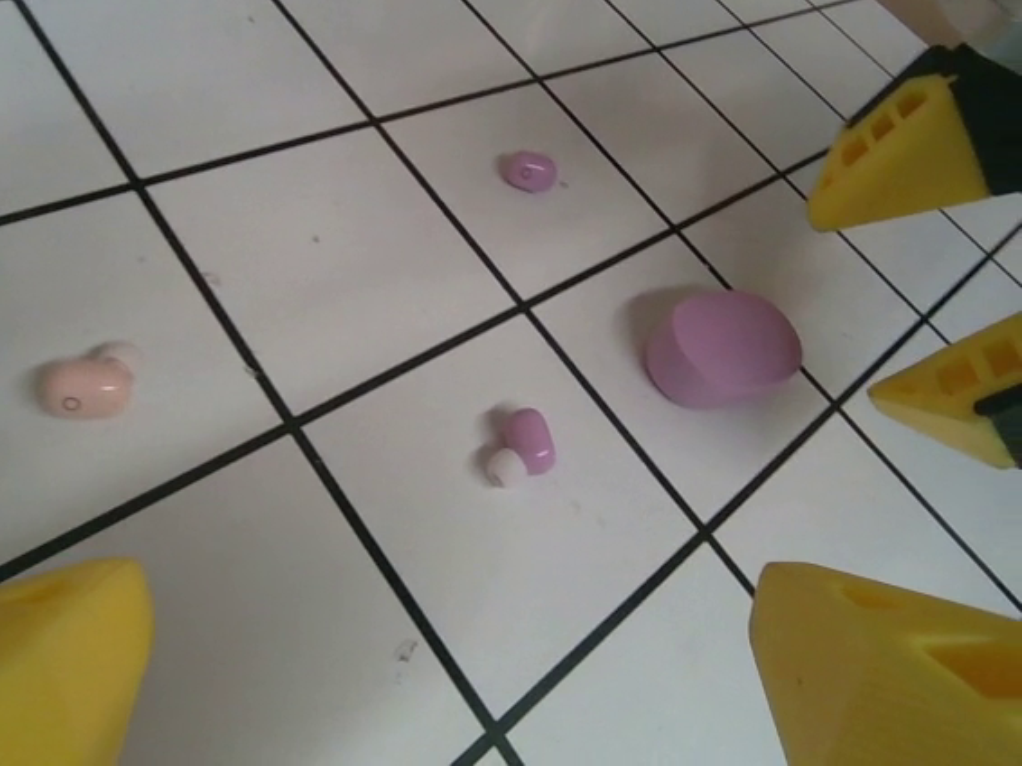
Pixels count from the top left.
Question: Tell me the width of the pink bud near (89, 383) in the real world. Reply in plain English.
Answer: That'd be about 1.8 centimetres.

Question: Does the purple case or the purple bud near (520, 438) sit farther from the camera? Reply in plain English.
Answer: My answer is the purple case.

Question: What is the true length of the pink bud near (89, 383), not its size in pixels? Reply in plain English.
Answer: Best guess, 2.6 centimetres.

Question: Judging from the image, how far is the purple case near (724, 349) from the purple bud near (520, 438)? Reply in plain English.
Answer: I'd say 8.9 centimetres.

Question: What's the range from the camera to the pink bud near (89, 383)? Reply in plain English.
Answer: I'd estimate 19.0 centimetres.

